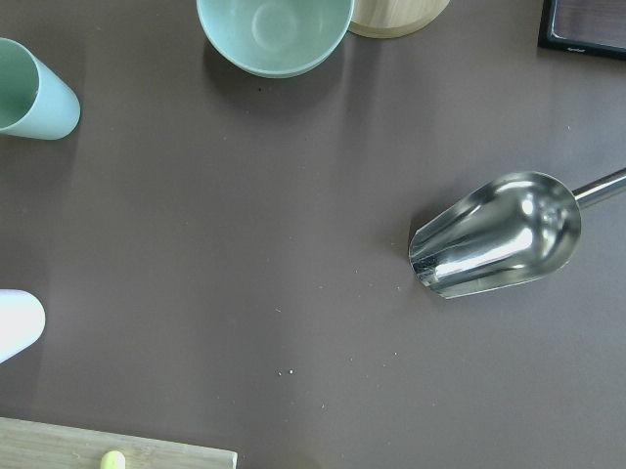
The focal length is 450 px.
the metal scoop at x=499, y=234 range from camera (mm):
404
pixel x=170, y=65 range from camera (mm):
440
pixel x=257, y=91 range from camera (mm):
439
pixel x=21, y=161 range from camera (mm):
441
pixel x=411, y=318 range from camera (mm):
435
pixel x=275, y=213 range from camera (mm):
438
pixel x=201, y=199 depth (from camera) (mm):
439
pixel x=392, y=47 distance from viewpoint (mm):
438
